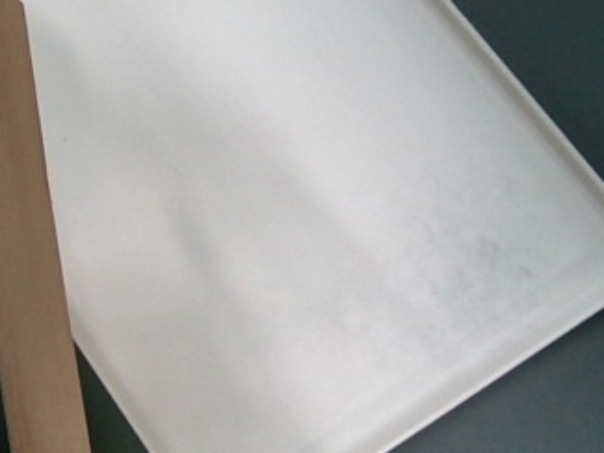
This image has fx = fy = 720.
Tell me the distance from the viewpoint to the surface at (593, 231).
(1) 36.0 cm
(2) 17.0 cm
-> (1) 36.0 cm
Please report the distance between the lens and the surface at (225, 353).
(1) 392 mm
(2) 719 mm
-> (1) 392 mm
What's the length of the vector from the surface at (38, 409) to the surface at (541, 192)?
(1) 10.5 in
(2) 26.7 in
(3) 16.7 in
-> (1) 10.5 in
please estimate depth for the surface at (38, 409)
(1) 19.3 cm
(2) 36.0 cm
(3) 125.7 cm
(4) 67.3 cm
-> (1) 19.3 cm
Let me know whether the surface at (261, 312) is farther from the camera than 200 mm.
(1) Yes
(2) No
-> (1) Yes
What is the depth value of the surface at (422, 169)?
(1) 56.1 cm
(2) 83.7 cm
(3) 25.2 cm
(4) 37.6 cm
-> (4) 37.6 cm
